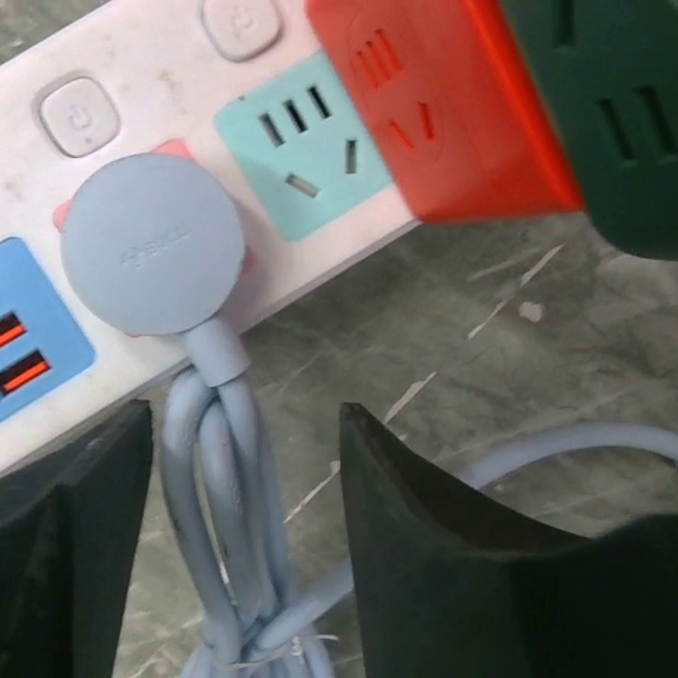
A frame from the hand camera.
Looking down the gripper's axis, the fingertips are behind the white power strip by 4.3 cm.
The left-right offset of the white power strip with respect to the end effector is 2.6 cm left.
